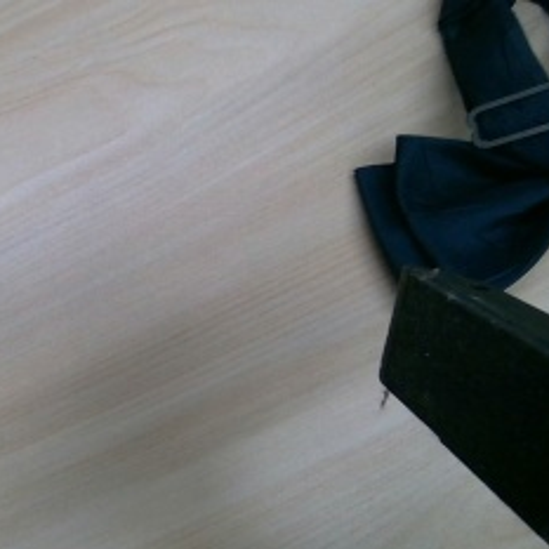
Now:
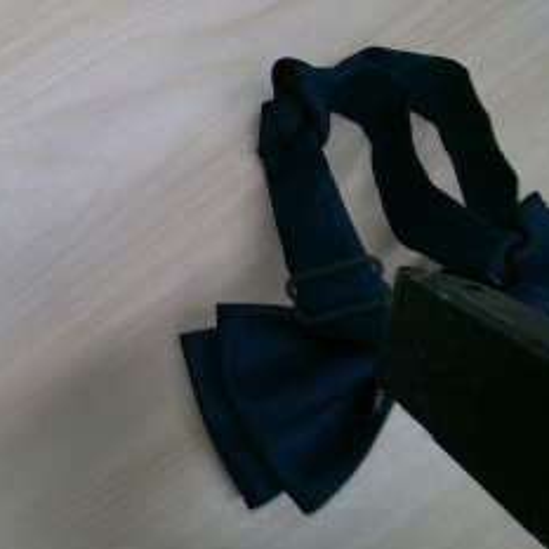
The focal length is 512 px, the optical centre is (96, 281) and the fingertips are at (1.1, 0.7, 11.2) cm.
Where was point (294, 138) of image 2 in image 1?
[479, 5]
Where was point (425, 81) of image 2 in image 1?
out of view
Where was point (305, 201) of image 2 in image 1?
[486, 50]
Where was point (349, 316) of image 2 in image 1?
[532, 138]
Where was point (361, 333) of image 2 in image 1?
[543, 158]
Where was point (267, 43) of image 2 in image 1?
out of view
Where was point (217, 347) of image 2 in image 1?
[392, 178]
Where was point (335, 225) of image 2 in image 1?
[519, 63]
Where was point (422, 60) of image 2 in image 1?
out of view
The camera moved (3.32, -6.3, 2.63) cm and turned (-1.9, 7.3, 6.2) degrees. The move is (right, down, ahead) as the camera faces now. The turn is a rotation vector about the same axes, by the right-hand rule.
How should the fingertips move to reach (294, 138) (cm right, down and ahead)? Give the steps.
In image 1: (479, 5)
Lens distortion: small
With the camera's turn undone = (479, 5) rotated by (1.9, -7.3, -6.2) degrees = (362, -29)
Disparity in y = -29 - 138 = -167 px
Pixels from centre = -29 - 281 = -310 px
Depth = (focal length * move down - pixels from centre * move ahead) / disparity = (512 * (-6.3) - (-310) * 2.63) / (-167) = (-3225.6 - (-815.3)) / (-167) = -2410.3 / (-167) = 14.4 cm
Right of the camera = (x - centre x) * depth / focal length = (294 - 96) * 14.4 / 512 = 5.6 cm
Down from the camera = (y - centre y) * depth / focal length = (138 - 281) * 14.4 / 512 = -4.0 cm
Offset = (right, down, depth) - fingertips = (5.6, -4.0, 14.4) - (1.1, 0.7, 11.2) = (4.5, -4.7, 3.2) cm
Would the fingertips close on that exact spot? no
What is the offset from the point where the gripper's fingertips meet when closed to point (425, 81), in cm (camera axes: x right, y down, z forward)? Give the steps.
In image 1: out of view, so can't triangulate
Depth by eye ≈ 14.8 cm
Right of the camera = (x - centre x) * depth / focal length = (425 - 96) * 14.8 / 512 = 9.5 cm
Down from the camera = (y - centre y) * depth / focal length = (81 - 281) * 14.8 / 512 = -5.8 cm
Offset = (right, down, depth) - fingertips = (9.5, -5.8, 14.8) - (1.1, 0.7, 11.2) = (8.4, -6.5, 3.6) cm
Would the fingertips close on that exact spot? no
